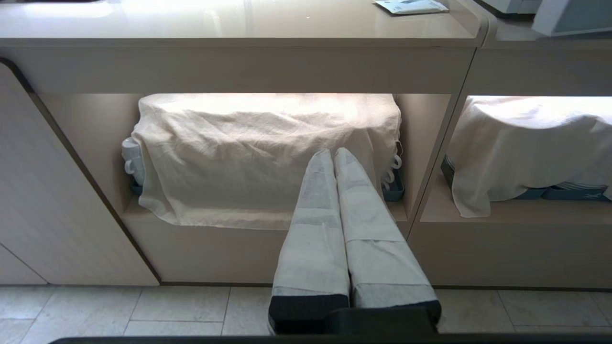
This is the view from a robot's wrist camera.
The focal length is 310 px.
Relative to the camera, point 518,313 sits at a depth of 42.6 in.
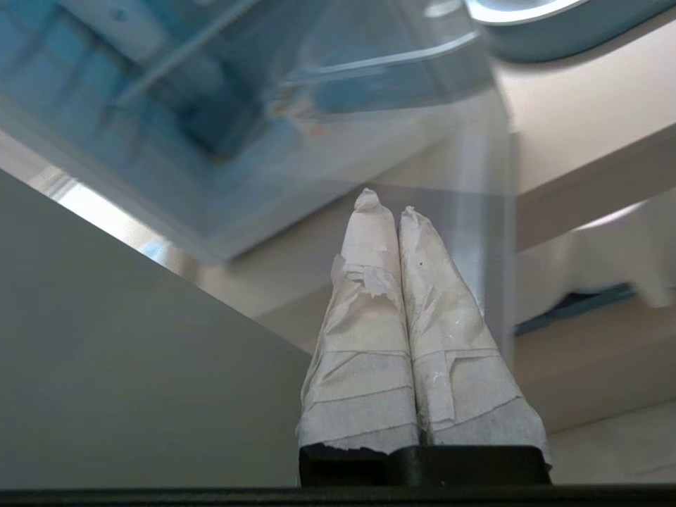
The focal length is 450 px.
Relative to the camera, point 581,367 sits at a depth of 30.2 in.
